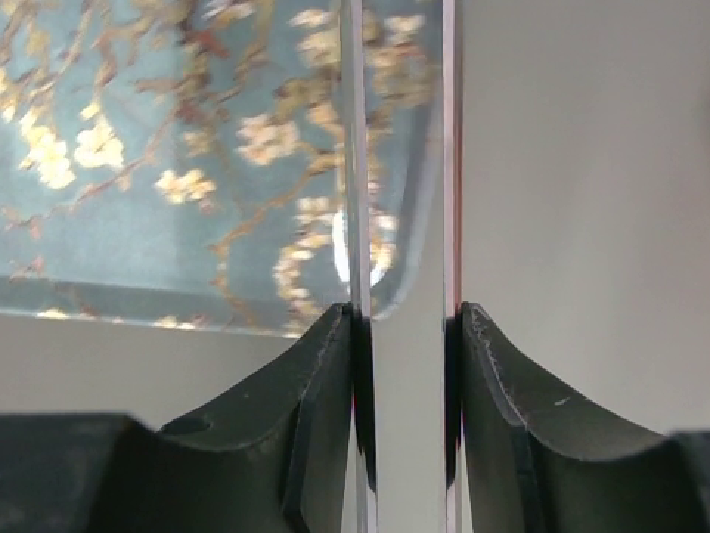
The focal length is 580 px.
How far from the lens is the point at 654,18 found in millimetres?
243

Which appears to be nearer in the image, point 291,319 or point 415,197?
point 415,197

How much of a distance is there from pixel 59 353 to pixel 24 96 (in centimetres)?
13.4

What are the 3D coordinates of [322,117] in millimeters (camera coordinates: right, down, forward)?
(-14, -67, 258)

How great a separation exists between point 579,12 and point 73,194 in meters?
0.24

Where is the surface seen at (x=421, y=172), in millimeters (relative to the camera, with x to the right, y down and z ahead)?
(32, -45, 271)

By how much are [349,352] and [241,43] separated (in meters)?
0.18

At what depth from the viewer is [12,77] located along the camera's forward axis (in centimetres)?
25.1

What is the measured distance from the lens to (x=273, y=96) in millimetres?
254

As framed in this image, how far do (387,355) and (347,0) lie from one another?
0.18m

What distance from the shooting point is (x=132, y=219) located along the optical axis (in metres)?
0.28

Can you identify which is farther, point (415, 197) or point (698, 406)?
point (698, 406)

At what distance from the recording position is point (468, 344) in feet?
0.38

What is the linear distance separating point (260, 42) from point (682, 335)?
0.27 metres

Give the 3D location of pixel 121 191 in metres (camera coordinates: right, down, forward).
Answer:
(-0.107, -0.035, 0.272)

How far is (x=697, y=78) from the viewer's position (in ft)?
0.83

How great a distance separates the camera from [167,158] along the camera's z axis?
266 millimetres

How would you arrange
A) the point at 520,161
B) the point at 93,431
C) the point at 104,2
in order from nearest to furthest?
the point at 93,431, the point at 104,2, the point at 520,161

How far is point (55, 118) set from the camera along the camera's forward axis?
25.8 cm

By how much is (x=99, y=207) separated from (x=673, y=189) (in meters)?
0.28

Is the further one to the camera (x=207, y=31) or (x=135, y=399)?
(x=135, y=399)

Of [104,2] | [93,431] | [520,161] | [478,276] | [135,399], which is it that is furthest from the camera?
[135,399]

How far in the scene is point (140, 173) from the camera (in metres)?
0.27
